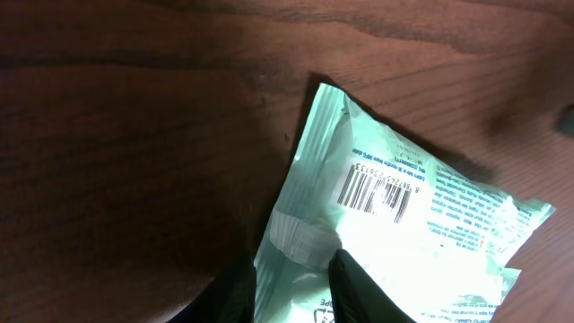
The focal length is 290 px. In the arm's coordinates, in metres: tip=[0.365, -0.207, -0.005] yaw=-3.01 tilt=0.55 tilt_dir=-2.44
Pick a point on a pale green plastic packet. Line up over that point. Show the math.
Pale green plastic packet: at (431, 228)
Where the gripper would land: (285, 263)
Error right in the image ≈ 0.058 m
Error up in the image ≈ 0.005 m
Image right, in the arm's axes = (cos(yaw), sin(yaw)) = (cos(-3.01), sin(-3.01)) = (-0.991, -0.131)
Image up, in the arm's axes = (-sin(yaw), cos(yaw)) = (0.131, -0.991)
Move = error right × image right + error up × image up = 0.058 × (-0.991, -0.131) + 0.005 × (0.131, -0.991) = (-0.057, -0.013) m
Goal = tip + move = (0.365, -0.207) + (-0.057, -0.013) = (0.308, -0.220) m
Distance to move = √((-0.057)² + (-0.013)²) = 0.058 m
Lined up before moving (within 0.02 m)? 0.058 ≥ 0.02, so no
